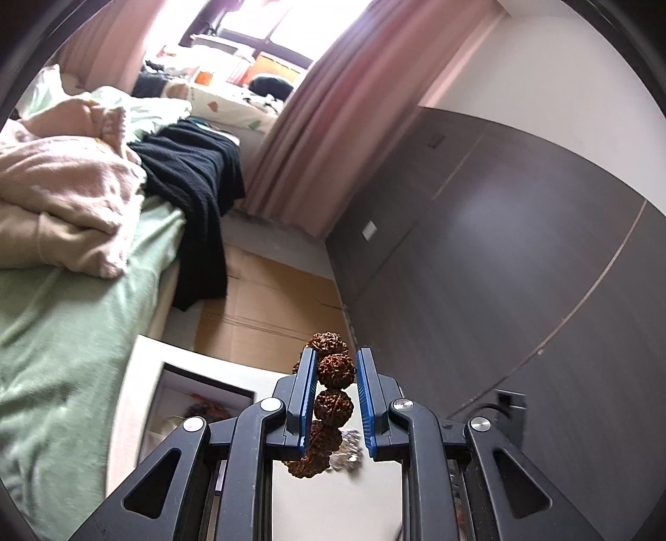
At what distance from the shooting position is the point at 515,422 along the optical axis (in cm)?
15.8

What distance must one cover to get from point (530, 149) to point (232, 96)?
1.580 meters

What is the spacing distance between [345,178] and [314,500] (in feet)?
4.884

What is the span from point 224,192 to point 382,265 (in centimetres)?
75.7

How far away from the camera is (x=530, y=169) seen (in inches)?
23.26

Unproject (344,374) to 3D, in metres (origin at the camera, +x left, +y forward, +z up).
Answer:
(-0.005, 0.121, -0.042)

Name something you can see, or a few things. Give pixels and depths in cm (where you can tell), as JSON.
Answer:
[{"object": "black knit garment", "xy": [196, 187], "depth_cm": 51.7}, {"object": "green sheet", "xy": [63, 333]}, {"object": "white table", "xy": [333, 500], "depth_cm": 22.8}, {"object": "brown bead bracelet", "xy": [331, 371]}, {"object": "pinkish blanket", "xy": [63, 187]}, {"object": "dark wardrobe", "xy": [500, 229], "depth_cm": 67.3}]

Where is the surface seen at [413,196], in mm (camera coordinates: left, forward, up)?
(-363, 1091, 429)

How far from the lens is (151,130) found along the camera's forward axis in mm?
595

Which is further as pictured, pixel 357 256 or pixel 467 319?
pixel 357 256

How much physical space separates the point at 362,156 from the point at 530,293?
3.806ft

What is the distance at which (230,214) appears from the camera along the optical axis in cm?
139.2

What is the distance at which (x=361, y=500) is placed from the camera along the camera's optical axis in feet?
0.791

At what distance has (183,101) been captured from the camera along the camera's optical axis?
2.710 feet

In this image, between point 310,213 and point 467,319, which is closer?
point 467,319

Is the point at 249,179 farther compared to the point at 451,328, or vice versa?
the point at 249,179

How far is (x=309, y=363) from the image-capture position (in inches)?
4.24

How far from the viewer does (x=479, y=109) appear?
82.6cm
